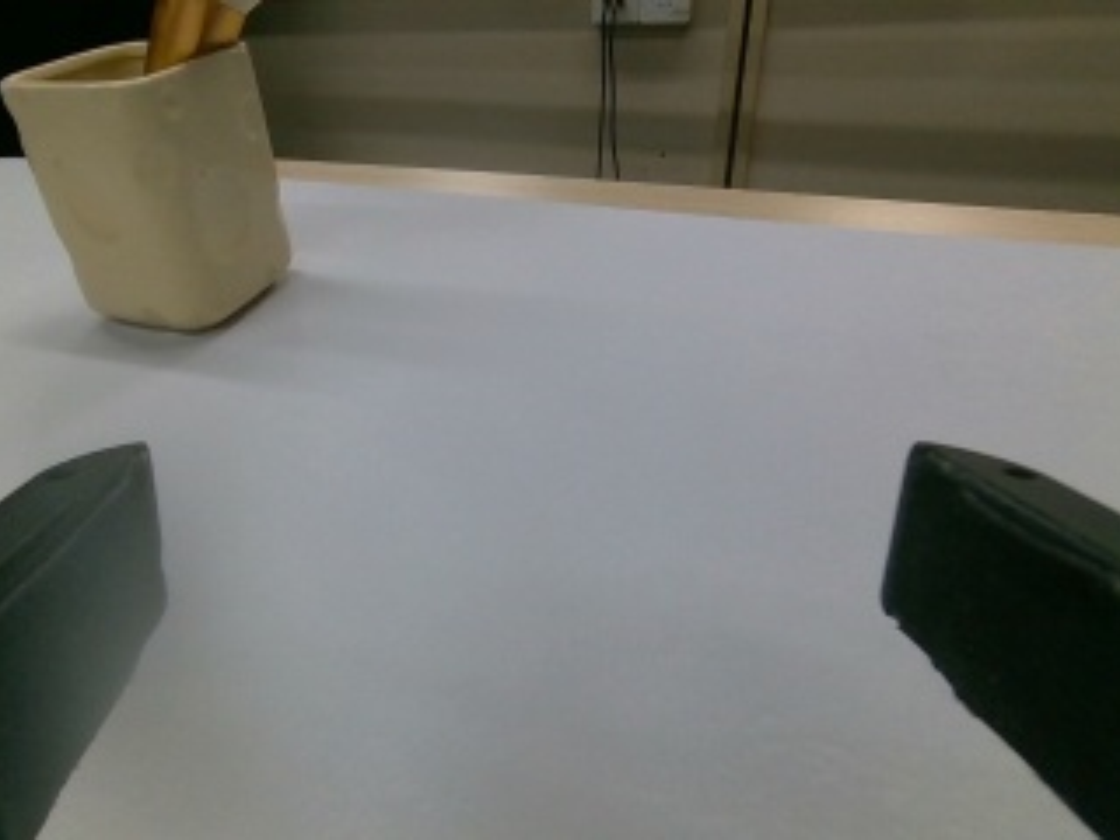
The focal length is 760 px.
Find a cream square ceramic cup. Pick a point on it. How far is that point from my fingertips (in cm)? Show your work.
Where the fingertips would meet: pixel (514, 462), depth ≈ 11.2 cm
Cream square ceramic cup: pixel (141, 145), depth ≈ 28.8 cm
Ahead = object depth - fingertip depth = 28.8 - 11.2 = 17.6 cm
Right of the fingertips ≈ -12.8 cm
Down from the fingertips ≈ -11.0 cm
Straight-line distance = sqrt(ahead^2 + right^2 + down^2) = sqrt(17.6^2 + (-12.8)^2 + (-11.0)^2) = 24.4 cm
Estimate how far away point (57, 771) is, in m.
0.068
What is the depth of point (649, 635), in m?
0.188
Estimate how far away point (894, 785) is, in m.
0.152
